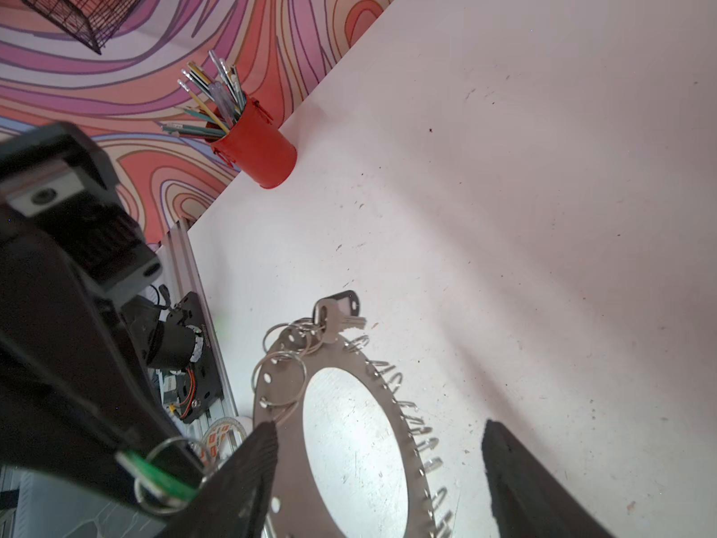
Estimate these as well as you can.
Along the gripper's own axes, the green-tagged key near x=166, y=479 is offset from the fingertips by 62 mm left, 3 mm down and 10 mm back.
